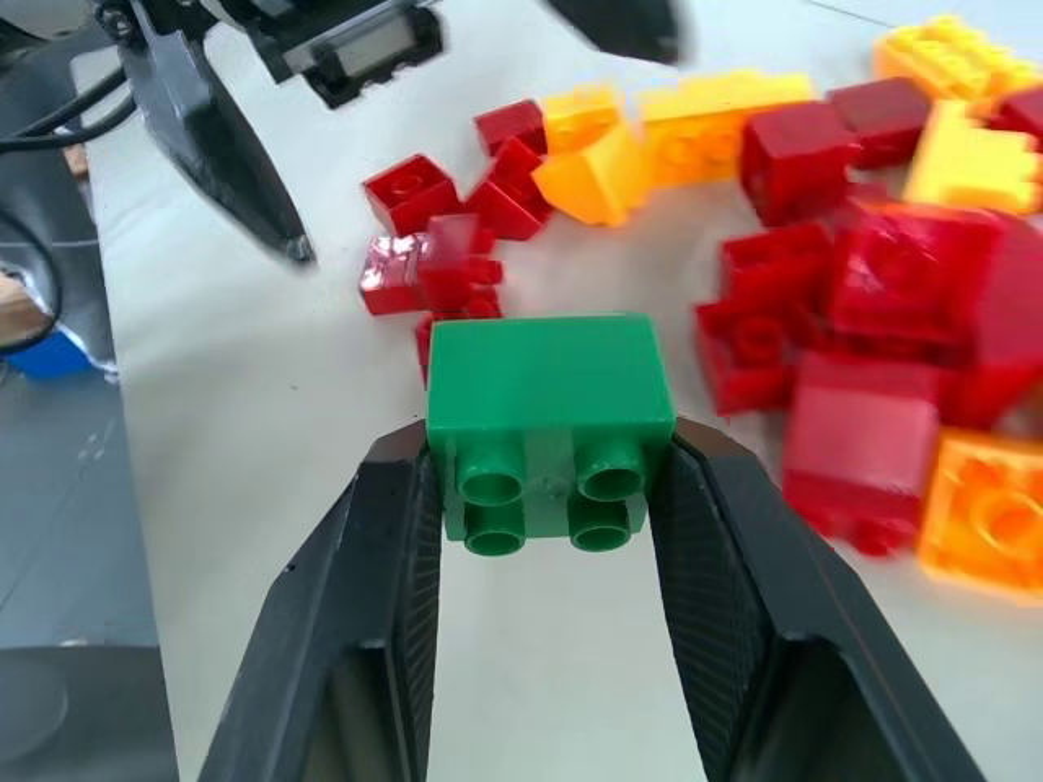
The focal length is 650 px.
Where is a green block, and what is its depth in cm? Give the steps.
Pixel: (550, 409)
Endpoints: (430, 440), (674, 430)
Size in the image = √((674 − 430)² + (440 − 430)²) = 244 px
Real size ≈ 3.2 cm
Distance from the camera = focal length × real size / size in the image = 650 × 3.2 / 244 = 8.5 cm
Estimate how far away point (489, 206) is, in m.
0.255
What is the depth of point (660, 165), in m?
0.253
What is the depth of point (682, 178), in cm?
25.7
